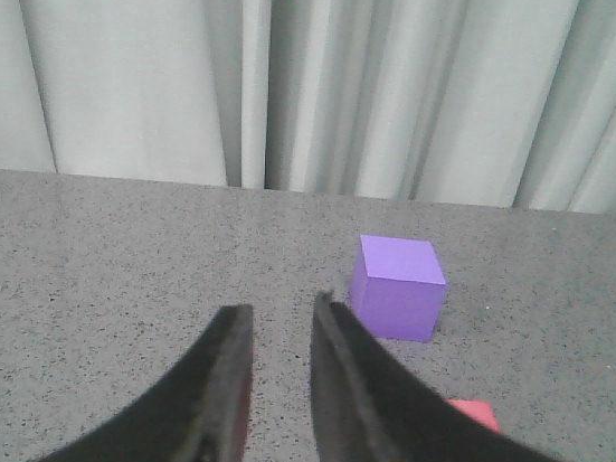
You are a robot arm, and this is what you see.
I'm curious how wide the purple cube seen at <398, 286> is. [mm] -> 78 mm
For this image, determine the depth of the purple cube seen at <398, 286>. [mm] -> 422 mm
